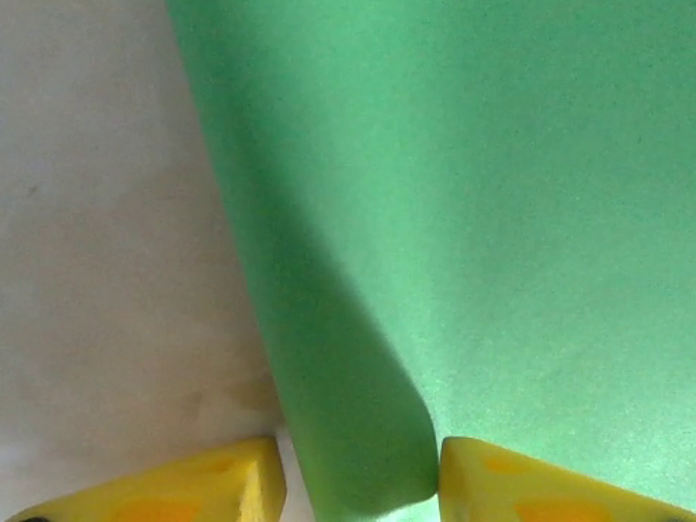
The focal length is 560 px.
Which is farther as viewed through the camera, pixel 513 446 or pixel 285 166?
pixel 513 446

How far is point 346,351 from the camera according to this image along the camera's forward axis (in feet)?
0.275

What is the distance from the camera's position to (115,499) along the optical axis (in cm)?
6.9

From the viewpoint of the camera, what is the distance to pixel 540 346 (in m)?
0.092

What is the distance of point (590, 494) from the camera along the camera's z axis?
7.0 centimetres

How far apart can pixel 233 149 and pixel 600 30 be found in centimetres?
5.2

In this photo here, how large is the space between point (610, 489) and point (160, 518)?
58 mm

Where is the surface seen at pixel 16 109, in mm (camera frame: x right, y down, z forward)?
(-40, -18, 67)

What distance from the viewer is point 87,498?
0.069 metres

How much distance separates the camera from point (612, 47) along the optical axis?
77mm

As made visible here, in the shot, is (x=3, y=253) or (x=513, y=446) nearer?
(x=3, y=253)

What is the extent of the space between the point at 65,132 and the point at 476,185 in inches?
2.14

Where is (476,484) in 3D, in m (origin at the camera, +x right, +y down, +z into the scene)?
(0.017, 0.029, 0.073)

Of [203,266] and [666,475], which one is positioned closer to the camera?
[203,266]

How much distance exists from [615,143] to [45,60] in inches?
3.03

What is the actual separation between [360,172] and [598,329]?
50 mm

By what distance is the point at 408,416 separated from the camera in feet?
0.296

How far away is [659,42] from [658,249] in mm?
32

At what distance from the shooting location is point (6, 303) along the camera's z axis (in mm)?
75

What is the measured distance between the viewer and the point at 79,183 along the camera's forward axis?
0.071 meters

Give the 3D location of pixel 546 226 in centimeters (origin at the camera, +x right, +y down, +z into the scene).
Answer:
(3.0, -0.5, 8.5)
